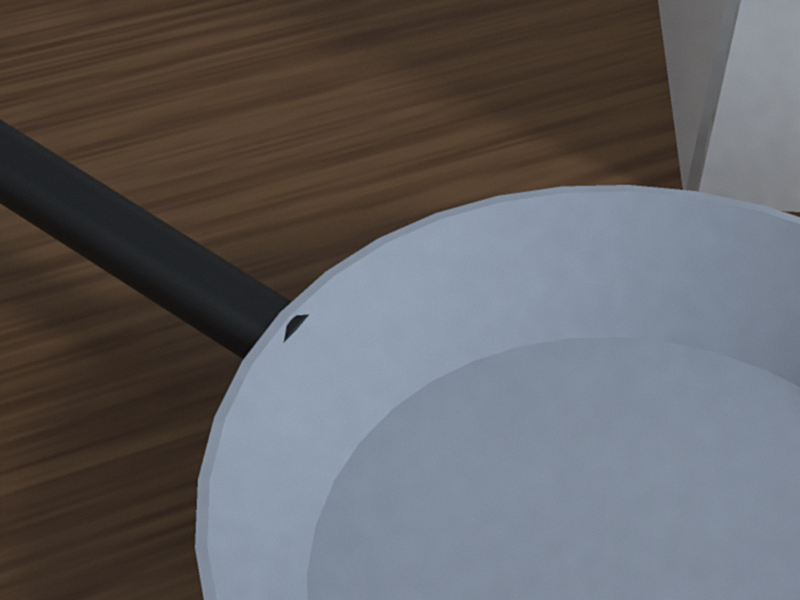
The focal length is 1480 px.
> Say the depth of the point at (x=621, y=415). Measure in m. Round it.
about 0.45 metres
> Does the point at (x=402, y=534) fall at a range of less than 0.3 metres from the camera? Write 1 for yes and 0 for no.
0
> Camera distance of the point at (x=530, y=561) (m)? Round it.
about 0.41 metres
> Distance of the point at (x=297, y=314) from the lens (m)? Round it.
about 0.42 metres
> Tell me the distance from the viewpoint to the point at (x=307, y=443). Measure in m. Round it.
about 0.42 metres
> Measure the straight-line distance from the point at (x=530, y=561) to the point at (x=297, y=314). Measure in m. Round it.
about 0.10 metres
